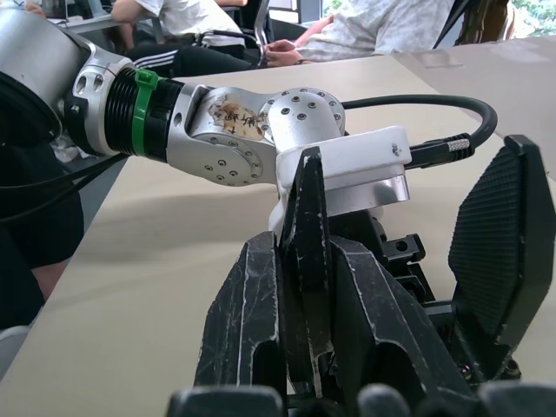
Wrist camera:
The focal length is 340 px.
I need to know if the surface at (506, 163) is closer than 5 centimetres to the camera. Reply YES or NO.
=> NO
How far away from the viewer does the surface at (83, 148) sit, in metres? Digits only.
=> 0.229
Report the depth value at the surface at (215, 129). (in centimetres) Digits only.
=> 21.0
